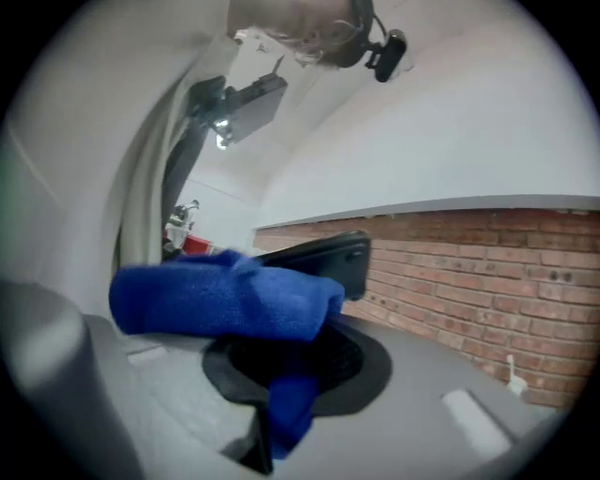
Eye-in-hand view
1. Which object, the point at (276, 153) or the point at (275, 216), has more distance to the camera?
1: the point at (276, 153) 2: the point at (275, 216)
1
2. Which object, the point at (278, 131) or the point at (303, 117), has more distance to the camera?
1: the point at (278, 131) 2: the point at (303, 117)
1
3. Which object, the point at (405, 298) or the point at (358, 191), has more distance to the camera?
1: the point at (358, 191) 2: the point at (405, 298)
1
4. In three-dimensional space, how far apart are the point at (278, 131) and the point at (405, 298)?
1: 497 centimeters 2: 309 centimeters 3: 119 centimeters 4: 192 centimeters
2
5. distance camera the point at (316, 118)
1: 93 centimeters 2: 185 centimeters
2
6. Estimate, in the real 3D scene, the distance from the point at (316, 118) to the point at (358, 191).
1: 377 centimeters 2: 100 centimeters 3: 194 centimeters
3
